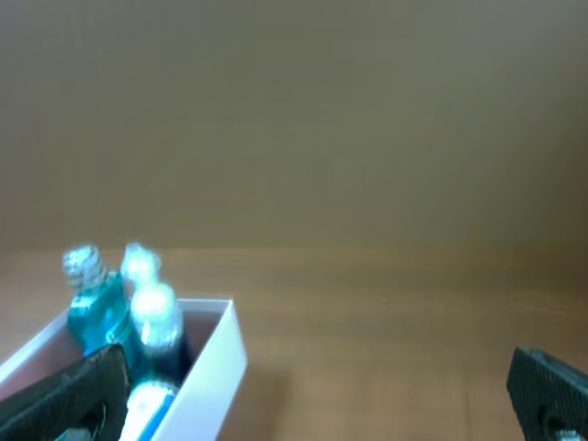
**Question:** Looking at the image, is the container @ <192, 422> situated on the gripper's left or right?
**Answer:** Going by the photo, left.

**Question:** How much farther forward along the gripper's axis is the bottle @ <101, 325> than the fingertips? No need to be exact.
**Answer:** Still 9 in.

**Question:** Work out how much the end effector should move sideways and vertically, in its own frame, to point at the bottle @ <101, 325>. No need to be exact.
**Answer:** Move 9 in to the left and 7 in down.

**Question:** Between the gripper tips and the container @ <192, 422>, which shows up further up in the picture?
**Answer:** In the picture, the gripper tips appear further up.

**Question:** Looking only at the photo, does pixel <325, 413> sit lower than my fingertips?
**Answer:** Yes.

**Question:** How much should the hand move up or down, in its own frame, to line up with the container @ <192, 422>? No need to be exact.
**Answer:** About 9 in down.

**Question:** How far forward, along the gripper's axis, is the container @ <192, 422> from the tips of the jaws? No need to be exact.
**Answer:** Estimated 6 in.

